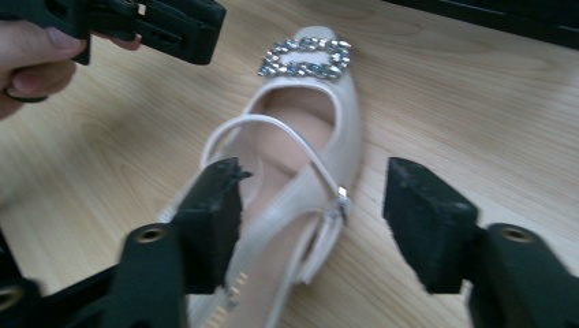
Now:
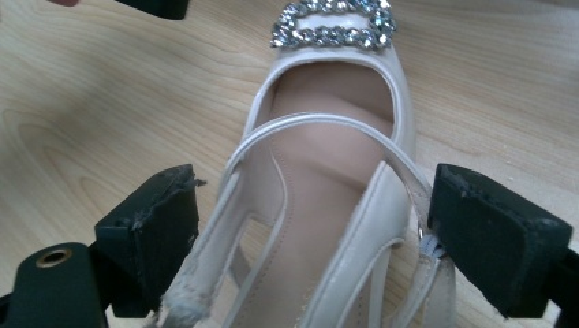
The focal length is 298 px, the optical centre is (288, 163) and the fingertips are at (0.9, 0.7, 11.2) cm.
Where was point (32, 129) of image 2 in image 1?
[91, 127]
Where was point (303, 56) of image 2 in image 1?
[278, 83]
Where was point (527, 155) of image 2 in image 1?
[449, 163]
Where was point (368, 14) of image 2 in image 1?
[331, 52]
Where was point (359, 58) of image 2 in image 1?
[316, 85]
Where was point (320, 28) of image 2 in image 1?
[291, 62]
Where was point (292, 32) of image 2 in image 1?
[274, 64]
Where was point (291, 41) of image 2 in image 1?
[271, 72]
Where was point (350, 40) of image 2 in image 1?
[309, 72]
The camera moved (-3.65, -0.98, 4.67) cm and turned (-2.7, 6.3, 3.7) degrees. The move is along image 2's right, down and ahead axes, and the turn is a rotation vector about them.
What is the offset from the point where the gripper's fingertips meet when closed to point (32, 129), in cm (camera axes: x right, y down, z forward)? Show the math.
Match in image 1: (91, 127)
Lens distortion: small
With the camera's turn undone = (91, 127) rotated by (2.7, -6.3, -3.7) degrees = (36, 124)
Disparity in y = 124 - 129 = -5 px, too small to triangulate
Depth ~ 23.2 cm
Right of the camera ~ -20.2 cm
Down from the camera ~ -2.7 cm
Offset = (right, down, depth) - fingertips = (-20.2, -2.7, 23.2) - (0.9, 0.7, 11.2) = (-21.1, -3.4, 12.0) cm
Between the fingers? no
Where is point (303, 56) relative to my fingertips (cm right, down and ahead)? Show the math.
Match in image 1: (278, 83)
Lens distortion: small
With the camera's turn undone = (278, 83) rotated by (2.7, -6.3, -3.7) degrees = (239, 69)
Disparity in x = 239 - 303 = -64 px
Pixels from centre = 239 - 288 = -49 px
Depth = (focal length * move right - pixels from centre * move ahead) / disparity = (298 * (-3.65) - (-49) * 4.67) / (-64) = (-1087.7 - (-228.83)) / (-64) = -858.87 / (-64) = 13.4 cm
Right of the camera = (x - centre x) * depth / focal length = (303 - 288) * 13.4 / 298 = 0.7 cm
Down from the camera = (y - centre y) * depth / focal length = (56 - 163) * 13.4 / 298 = -4.8 cm
Offset = (right, down, depth) - fingertips = (0.7, -4.8, 13.4) - (0.9, 0.7, 11.2) = (-0.2, -5.5, 2.2) cm
Between the fingers? no
